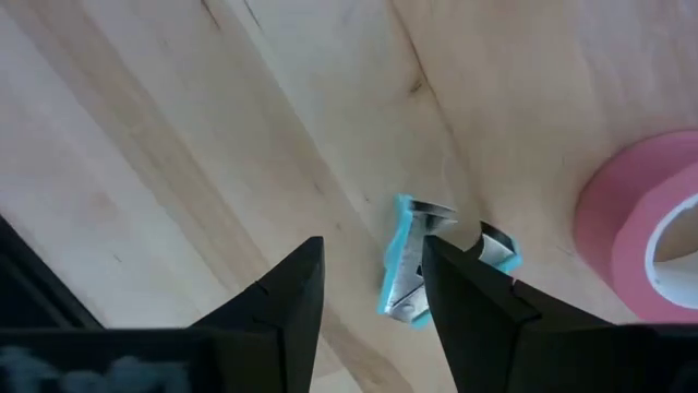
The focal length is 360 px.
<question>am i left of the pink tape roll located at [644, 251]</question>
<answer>Yes</answer>
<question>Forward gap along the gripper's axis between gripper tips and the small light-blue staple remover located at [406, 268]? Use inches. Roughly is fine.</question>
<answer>Approximately 1 inch.</answer>
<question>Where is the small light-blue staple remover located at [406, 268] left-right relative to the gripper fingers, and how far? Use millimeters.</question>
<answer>About 12 millimeters to the right, I think.</answer>
